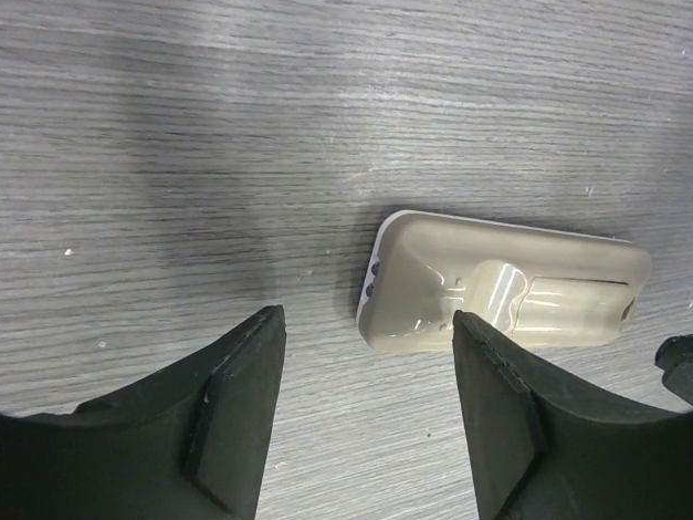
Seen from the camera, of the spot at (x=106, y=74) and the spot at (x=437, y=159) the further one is the spot at (x=437, y=159).
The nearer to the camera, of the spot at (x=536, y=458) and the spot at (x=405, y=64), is the spot at (x=536, y=458).
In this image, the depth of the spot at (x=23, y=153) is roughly 11.7 cm.
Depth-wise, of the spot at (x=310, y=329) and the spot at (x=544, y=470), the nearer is the spot at (x=544, y=470).
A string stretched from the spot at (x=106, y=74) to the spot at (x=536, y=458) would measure 12.2 cm.
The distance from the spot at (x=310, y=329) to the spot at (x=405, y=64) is 9.2 cm.
